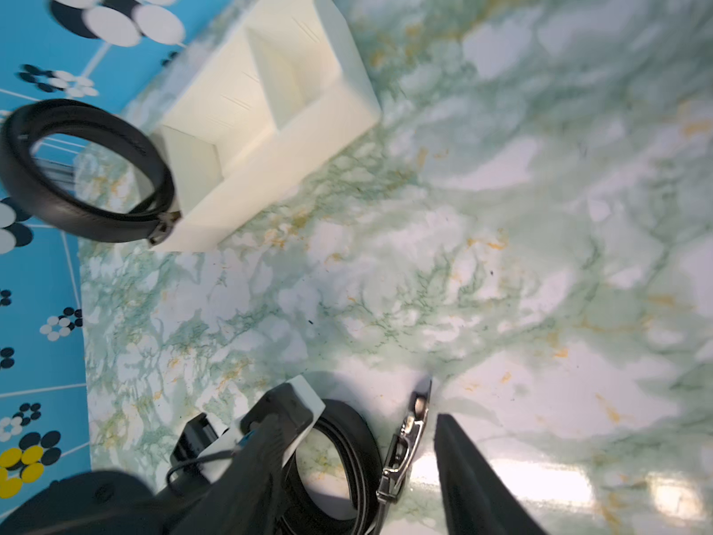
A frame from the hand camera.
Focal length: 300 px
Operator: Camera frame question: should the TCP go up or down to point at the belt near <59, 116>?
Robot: Direction: up.
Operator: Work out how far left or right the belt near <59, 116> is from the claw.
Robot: 27.5 centimetres left.
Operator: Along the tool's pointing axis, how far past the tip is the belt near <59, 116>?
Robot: 24.1 centimetres more.
